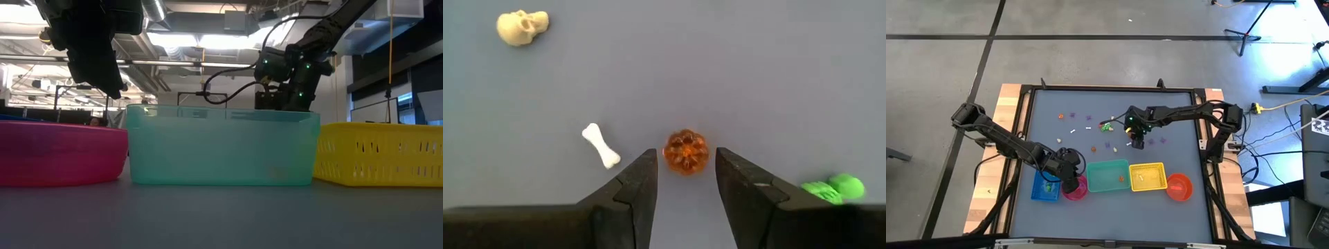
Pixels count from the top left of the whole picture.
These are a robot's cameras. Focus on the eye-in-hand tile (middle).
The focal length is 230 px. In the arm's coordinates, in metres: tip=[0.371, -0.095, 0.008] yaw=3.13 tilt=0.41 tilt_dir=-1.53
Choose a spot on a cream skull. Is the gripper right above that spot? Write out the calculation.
Cream skull: pixel (522, 27)
Where the gripper would land: (683, 160)
Error right in the image ≈ -0.081 m
Error up in the image ≈ 0.067 m
Image right, in the arm's axes = (cos(yaw), sin(yaw)) = (cos(3.13), sin(3.13)) = (-1.000, 0.012)
Image up, in the arm's axes = (-sin(yaw), cos(yaw)) = (-0.012, -1.000)
Move = error right × image right + error up × image up = -0.081 × (-1.000, 0.012) + 0.067 × (-0.012, -1.000) = (0.080, -0.068) m
Target = tip + move = (0.371, -0.095) + (0.080, -0.068) = (0.451, -0.163) m
Length of the move = √(0.080² + (-0.068)²) = 0.105 m
Lined up (within 0.02 m)? 0.105 ≥ 0.02, so no
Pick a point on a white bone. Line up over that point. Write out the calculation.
White bone: pixel (601, 144)
Where the gripper would land: (683, 160)
Error right in the image ≈ -0.043 m
Error up in the image ≈ 0.008 m
Image right, in the arm's axes = (cos(yaw), sin(yaw)) = (cos(3.13), sin(3.13)) = (-1.000, 0.012)
Image up, in the arm's axes = (-sin(yaw), cos(yaw)) = (-0.012, -1.000)
Move = error right × image right + error up × image up = -0.043 × (-1.000, 0.012) + 0.008 × (-0.012, -1.000) = (0.043, -0.009) m
Target = tip + move = (0.371, -0.095) + (0.043, -0.009) = (0.414, -0.104) m
Length of the move = √(0.043² + (-0.009)²) = 0.044 m
Lined up already (within 0.02 m)? 0.044 ≥ 0.02, so no
